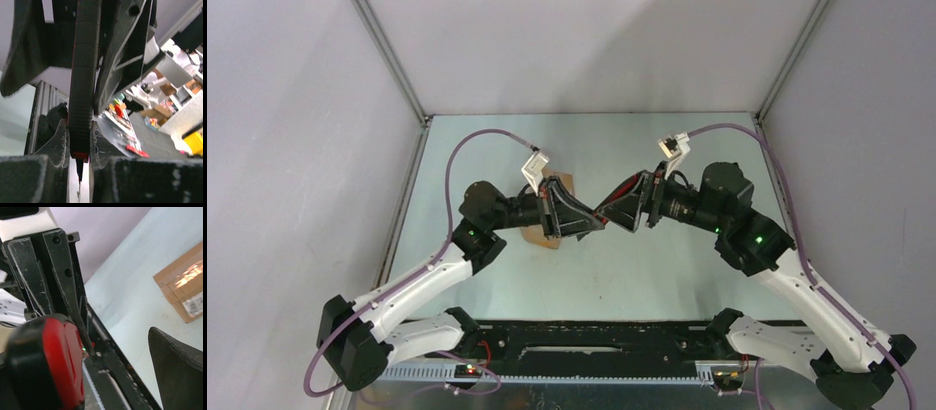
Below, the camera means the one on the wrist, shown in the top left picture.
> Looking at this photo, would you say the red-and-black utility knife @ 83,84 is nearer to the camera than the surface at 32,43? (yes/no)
Yes
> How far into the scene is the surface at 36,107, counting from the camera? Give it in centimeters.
66.2cm or so.
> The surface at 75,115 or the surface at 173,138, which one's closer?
the surface at 75,115
